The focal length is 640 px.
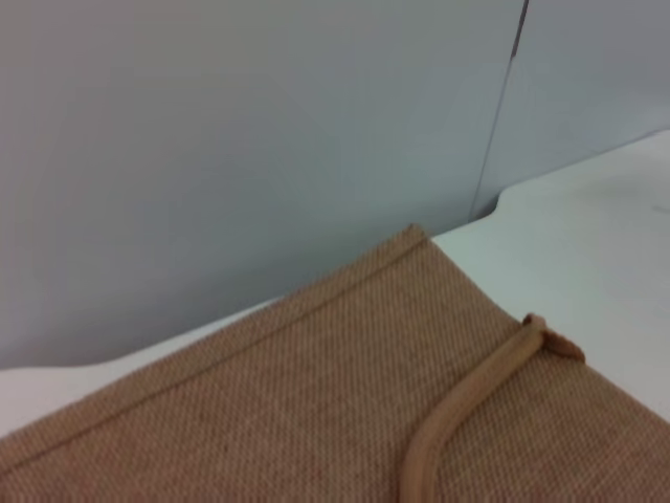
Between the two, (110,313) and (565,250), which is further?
(565,250)

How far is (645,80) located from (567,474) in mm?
459

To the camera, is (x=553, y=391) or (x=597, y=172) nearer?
(x=553, y=391)

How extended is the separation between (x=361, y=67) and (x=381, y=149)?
0.06m

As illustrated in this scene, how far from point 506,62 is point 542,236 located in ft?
0.42

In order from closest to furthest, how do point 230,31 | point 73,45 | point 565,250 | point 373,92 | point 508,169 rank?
point 73,45 → point 230,31 → point 373,92 → point 565,250 → point 508,169

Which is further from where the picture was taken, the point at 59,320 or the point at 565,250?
the point at 565,250

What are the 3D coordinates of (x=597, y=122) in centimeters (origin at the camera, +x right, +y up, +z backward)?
(24.6, 12.1, -58.9)

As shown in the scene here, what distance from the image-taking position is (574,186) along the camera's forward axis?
0.56 metres

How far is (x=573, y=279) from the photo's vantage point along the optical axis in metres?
0.43

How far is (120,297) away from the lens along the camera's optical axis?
1.138 feet

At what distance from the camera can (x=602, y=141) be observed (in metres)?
0.62

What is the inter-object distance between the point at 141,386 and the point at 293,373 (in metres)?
0.07

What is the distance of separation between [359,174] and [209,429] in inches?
8.06

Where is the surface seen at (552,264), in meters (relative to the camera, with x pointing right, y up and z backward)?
(0.156, -0.007, -0.445)

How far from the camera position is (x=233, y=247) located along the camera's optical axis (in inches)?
14.95

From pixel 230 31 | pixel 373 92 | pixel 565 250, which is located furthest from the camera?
pixel 565 250

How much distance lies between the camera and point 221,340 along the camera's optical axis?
1.006 ft

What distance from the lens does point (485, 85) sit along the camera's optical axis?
455mm

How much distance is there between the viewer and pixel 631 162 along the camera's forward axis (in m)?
0.61

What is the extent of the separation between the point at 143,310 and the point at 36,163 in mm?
110

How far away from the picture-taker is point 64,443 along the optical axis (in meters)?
0.26

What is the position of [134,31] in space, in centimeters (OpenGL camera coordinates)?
(-8.3, 9.6, -27.7)
